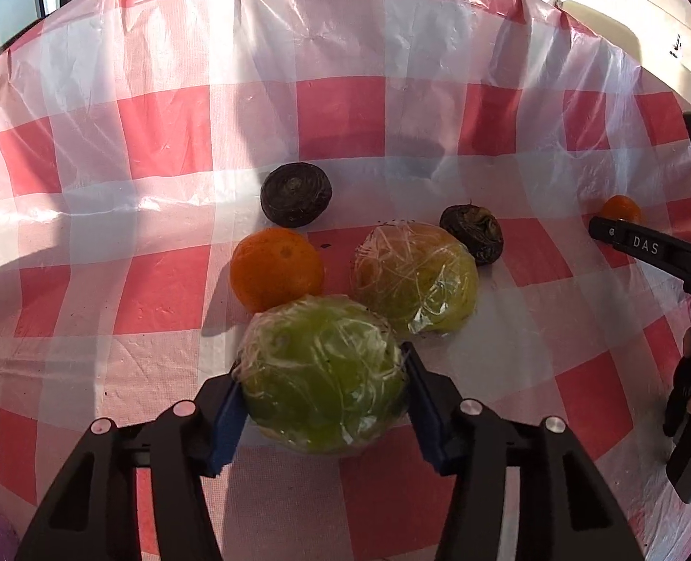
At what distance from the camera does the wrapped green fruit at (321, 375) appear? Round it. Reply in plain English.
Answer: That's 0.08 m.
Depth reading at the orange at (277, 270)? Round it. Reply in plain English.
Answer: Around 0.12 m.
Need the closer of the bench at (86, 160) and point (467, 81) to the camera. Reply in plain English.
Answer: The bench at (86, 160) is nearer the lens.
